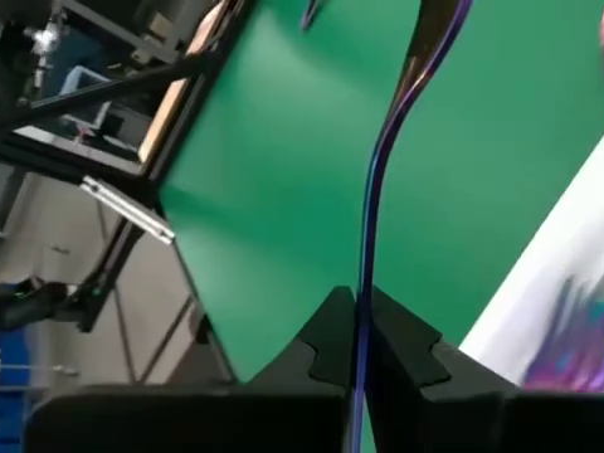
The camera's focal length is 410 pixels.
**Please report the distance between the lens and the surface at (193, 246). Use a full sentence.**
In camera coordinates, the surface at (193, 246) has a depth of 20.0 in.

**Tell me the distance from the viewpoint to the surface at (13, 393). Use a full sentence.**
From the lens, the surface at (13, 393) is about 119.6 in away.

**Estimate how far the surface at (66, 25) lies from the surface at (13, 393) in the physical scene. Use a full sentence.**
The estimated distance from the surface at (66, 25) to the surface at (13, 393) is 102.2 in.

